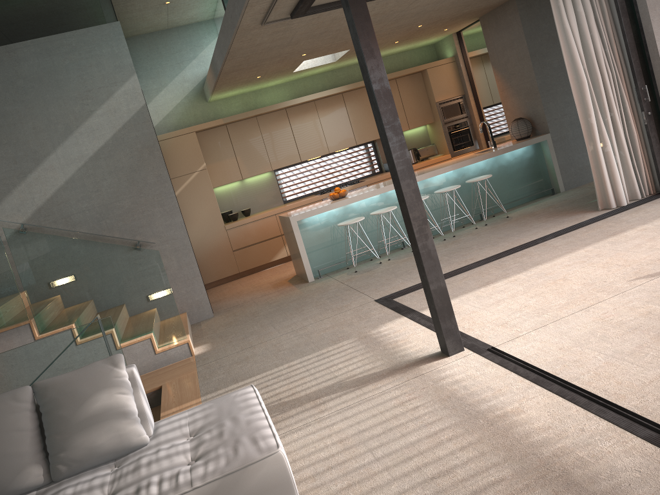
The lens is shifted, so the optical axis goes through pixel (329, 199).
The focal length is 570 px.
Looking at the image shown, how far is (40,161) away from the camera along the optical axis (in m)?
6.62

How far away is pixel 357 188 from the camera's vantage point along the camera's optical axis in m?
9.81

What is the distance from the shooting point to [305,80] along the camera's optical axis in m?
10.2

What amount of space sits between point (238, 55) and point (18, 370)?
4.30 meters

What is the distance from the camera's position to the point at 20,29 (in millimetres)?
6573

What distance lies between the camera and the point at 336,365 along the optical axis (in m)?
4.36

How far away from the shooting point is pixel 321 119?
9.86 metres

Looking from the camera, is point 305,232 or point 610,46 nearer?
point 610,46

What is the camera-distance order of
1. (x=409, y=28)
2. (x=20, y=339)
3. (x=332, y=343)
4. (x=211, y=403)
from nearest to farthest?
(x=211, y=403) → (x=332, y=343) → (x=20, y=339) → (x=409, y=28)

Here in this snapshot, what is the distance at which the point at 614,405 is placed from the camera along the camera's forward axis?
2793mm

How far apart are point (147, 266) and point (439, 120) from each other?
20.7ft

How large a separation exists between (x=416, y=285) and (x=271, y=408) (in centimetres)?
241

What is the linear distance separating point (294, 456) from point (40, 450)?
1.31 m

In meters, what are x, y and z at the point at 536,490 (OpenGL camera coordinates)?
(0.85, -1.20, -2.35)

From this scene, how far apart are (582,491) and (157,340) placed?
173 inches

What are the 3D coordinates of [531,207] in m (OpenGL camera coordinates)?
(2.86, -0.11, -8.09)

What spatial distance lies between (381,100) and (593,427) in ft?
7.31

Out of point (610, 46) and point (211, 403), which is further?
point (610, 46)

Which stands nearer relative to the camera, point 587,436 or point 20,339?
point 587,436

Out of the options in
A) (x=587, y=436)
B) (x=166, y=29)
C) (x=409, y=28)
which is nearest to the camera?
(x=587, y=436)

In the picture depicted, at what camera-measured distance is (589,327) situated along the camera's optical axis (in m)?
3.76

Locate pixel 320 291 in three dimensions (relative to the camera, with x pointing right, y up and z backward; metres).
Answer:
(-0.12, -1.10, -6.82)

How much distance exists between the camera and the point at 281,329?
5744 millimetres
